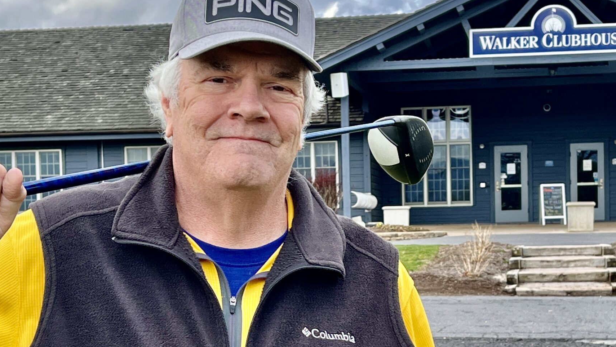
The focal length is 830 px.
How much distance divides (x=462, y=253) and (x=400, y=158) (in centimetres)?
974

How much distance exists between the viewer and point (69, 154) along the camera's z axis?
20.2 m

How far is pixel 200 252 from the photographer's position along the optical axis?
6.19 feet

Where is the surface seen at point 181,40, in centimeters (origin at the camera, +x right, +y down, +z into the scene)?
(-29, -31, 193)

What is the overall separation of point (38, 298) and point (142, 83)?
799 inches

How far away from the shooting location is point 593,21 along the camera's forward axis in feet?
50.7

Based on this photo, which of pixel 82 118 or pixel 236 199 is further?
pixel 82 118

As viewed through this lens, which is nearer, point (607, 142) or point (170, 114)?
point (170, 114)

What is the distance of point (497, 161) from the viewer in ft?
63.0

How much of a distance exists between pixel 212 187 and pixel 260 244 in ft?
0.60

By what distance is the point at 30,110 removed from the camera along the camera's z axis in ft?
68.7

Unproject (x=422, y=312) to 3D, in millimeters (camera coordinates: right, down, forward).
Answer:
(289, 352, 2064)

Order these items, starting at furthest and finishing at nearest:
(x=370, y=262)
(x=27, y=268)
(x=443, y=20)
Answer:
(x=443, y=20) → (x=370, y=262) → (x=27, y=268)

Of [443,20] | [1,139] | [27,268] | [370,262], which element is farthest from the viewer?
[1,139]

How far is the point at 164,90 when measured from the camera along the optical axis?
2.08 meters

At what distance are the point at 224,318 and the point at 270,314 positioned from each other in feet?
0.34

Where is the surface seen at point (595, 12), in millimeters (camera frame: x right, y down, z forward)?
(6191, -3475, 17548)

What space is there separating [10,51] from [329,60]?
40.2ft

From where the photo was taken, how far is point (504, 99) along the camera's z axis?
62.9 feet

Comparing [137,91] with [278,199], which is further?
[137,91]

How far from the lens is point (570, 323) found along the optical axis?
814 cm

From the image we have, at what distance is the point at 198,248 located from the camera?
75.7 inches

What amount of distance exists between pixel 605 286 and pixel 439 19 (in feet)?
26.5
